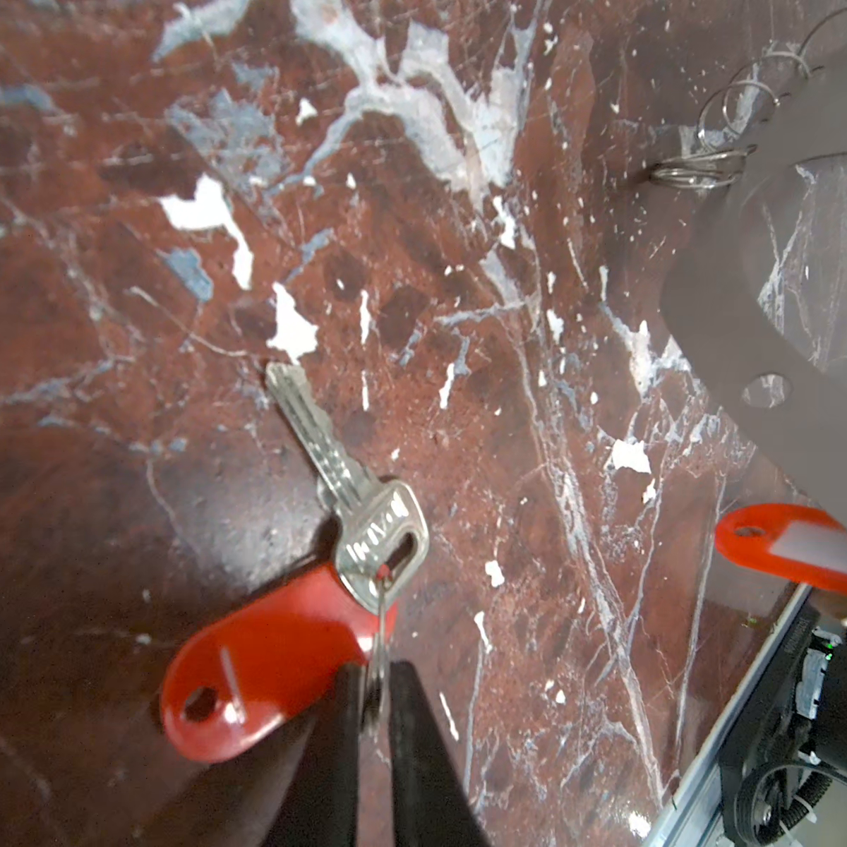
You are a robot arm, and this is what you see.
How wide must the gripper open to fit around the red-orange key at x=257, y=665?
Just about 2.3 cm.

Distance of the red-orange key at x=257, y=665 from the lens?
8.7 cm, roughly.

